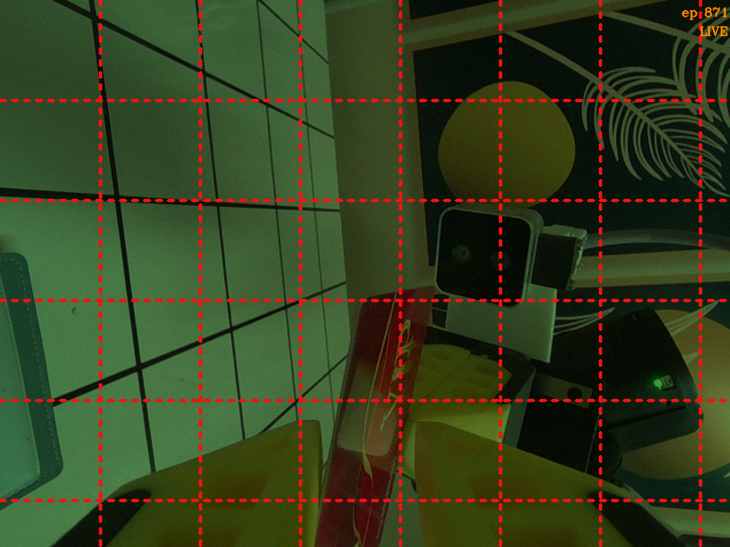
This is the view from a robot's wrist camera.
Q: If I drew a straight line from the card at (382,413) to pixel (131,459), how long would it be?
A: Straight-line distance, the card at (382,413) to pixel (131,459): 21.7 cm.
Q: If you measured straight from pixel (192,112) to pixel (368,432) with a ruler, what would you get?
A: Pixel (192,112) and pixel (368,432) sit about 30.1 cm from each other.
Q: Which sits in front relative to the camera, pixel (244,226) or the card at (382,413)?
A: Comparing how far pixel (244,226) and the card at (382,413) are from the camera, the nearer is the card at (382,413).
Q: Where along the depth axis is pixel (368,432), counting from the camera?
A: Pixel (368,432) lies at roughly 10.4 cm from the camera.
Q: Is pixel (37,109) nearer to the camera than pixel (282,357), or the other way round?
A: In the comparison between pixel (282,357) and pixel (37,109), the closer to the camera is pixel (37,109).
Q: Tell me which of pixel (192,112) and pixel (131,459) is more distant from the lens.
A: Out of pixel (192,112) and pixel (131,459), the one further from the camera is pixel (192,112).
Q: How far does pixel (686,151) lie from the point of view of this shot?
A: From the look of it, pixel (686,151) is 57.2 cm from the camera.
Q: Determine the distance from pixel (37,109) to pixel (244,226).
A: From pixel (37,109) to pixel (244,226) it is 18.7 cm.
